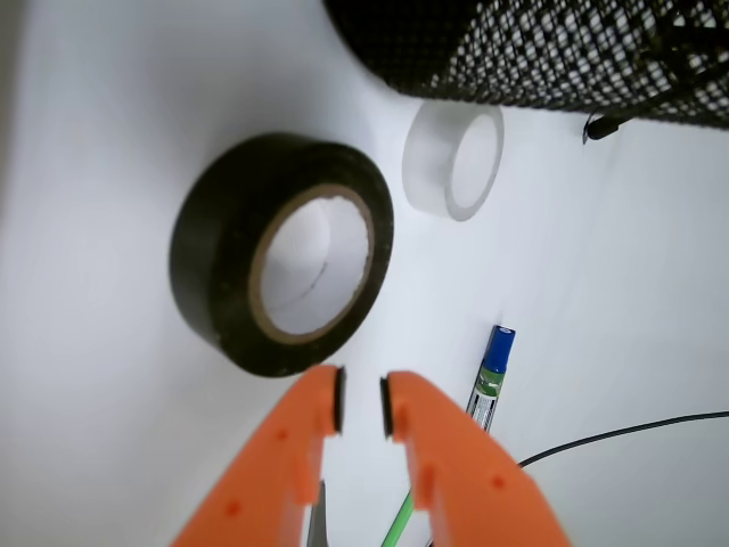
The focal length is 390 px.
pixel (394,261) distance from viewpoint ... 6.3 inches
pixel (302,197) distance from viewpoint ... 3.5 inches
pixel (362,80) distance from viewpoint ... 4.5 inches
